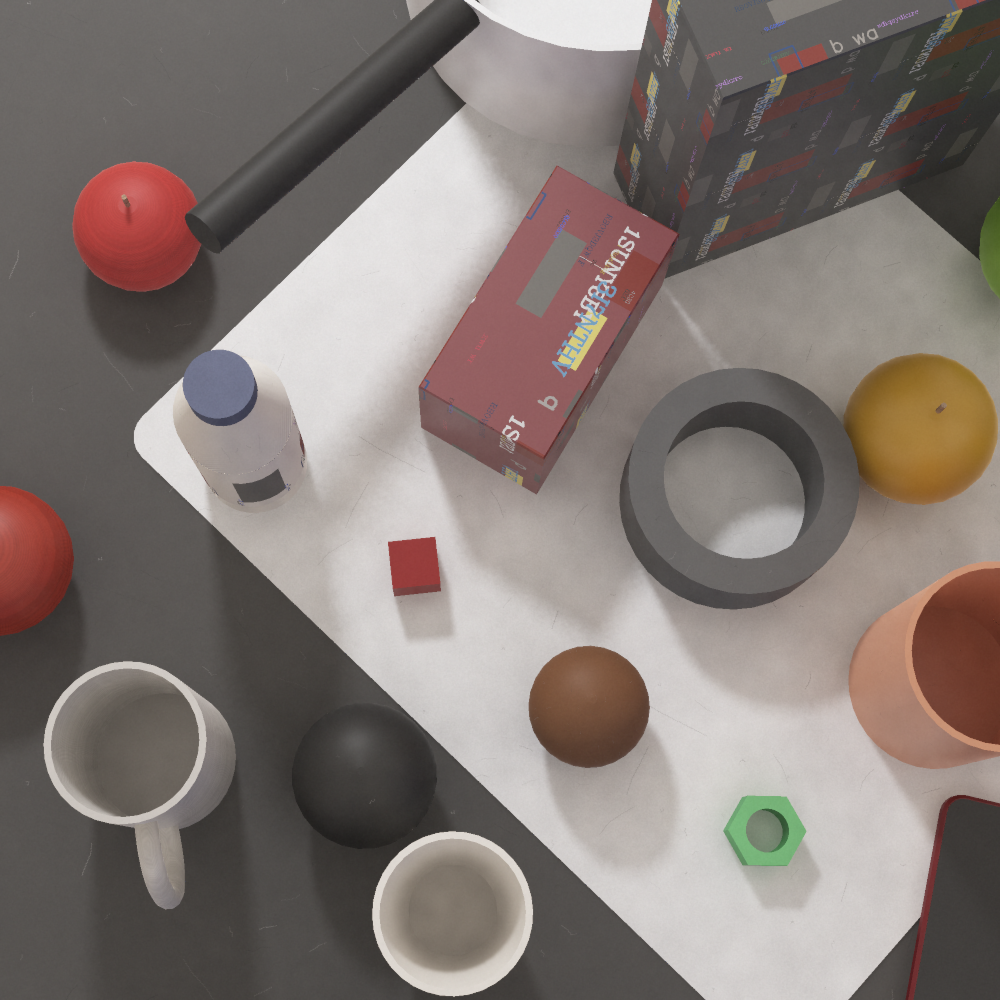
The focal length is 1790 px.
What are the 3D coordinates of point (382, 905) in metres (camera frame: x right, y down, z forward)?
(-0.050, 0.173, 0.762)

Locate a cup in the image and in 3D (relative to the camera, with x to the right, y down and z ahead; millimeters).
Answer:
[452, 913], at (-22, 194, 840)

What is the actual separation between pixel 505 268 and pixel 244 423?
0.151m

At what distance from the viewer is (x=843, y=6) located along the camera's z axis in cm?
71.2

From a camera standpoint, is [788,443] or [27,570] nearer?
[27,570]

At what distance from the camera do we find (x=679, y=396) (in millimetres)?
850

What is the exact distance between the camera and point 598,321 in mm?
828

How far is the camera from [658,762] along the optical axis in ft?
2.824

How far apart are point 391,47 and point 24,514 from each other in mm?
271

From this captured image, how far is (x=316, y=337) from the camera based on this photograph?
901 mm

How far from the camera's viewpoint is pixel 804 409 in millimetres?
850

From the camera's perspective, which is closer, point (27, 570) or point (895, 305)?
point (27, 570)

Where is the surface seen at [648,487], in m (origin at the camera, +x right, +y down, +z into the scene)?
(0.070, -0.006, 0.840)

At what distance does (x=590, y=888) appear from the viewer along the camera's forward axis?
0.847 metres

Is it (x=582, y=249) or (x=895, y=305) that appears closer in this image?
(x=582, y=249)

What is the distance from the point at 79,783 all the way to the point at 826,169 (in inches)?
17.51

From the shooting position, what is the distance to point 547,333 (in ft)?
2.709

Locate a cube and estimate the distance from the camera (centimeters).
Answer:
[414,566], 85.5 centimeters

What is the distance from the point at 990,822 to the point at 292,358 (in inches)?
16.09
